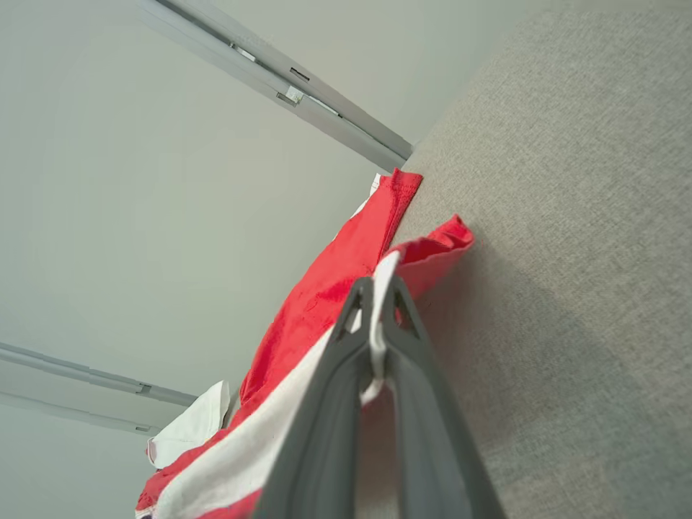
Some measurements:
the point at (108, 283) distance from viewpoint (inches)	33.1
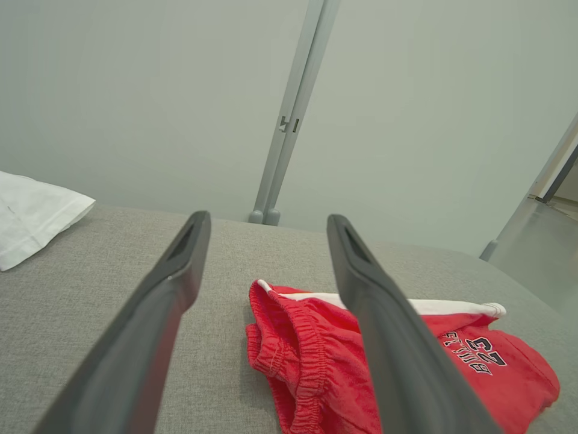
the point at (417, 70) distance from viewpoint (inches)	29.3
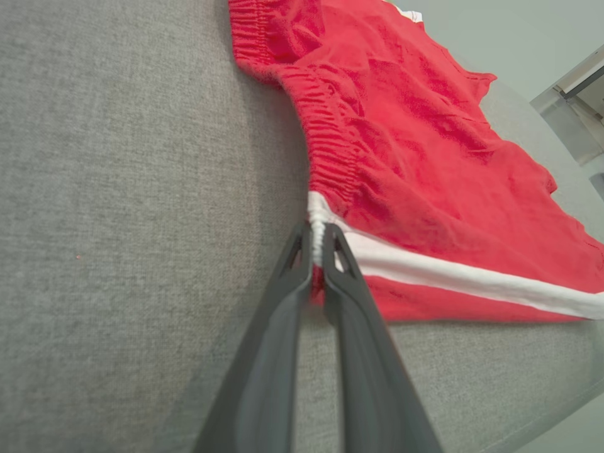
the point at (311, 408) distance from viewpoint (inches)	4.3
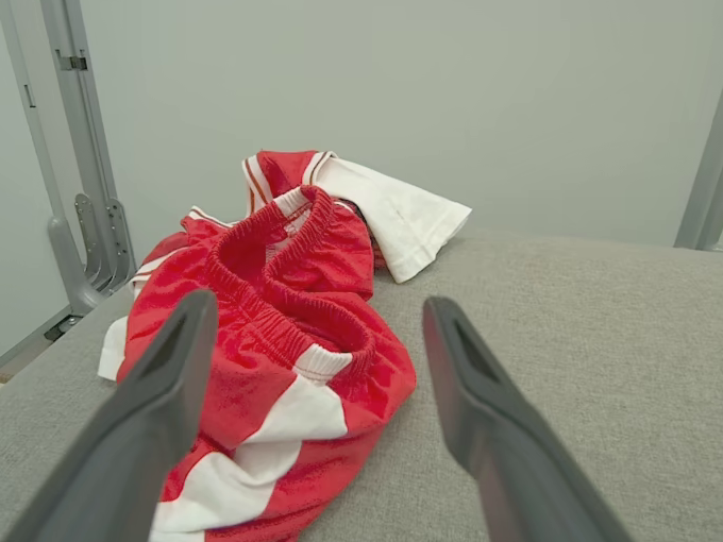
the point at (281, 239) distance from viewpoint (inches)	12.7
